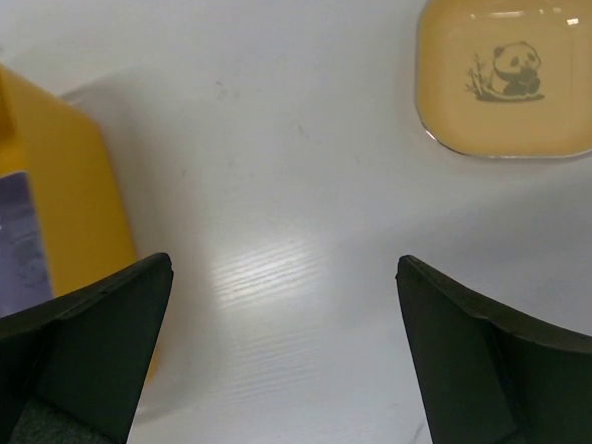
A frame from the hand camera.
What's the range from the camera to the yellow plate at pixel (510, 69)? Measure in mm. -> 305 millimetres
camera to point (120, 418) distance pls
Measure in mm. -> 109 millimetres
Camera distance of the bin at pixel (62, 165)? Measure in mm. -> 297 millimetres
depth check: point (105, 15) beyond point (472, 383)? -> yes
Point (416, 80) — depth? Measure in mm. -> 323 millimetres
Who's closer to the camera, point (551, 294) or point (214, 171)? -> point (551, 294)
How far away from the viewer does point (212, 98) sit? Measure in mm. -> 363 millimetres
